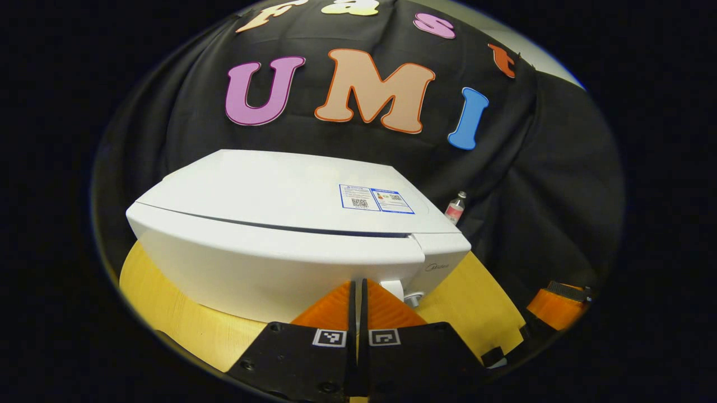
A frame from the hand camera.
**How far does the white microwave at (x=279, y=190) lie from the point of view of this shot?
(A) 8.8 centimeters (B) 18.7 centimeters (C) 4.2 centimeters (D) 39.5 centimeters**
B

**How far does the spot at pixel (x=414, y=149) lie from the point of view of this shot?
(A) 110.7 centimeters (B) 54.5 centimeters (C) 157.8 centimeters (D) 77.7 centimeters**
B

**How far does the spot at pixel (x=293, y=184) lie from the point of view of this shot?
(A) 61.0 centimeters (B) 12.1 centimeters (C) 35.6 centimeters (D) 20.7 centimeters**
D

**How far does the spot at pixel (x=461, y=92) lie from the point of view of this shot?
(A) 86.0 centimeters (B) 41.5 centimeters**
B

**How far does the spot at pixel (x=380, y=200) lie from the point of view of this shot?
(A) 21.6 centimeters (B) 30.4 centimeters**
A

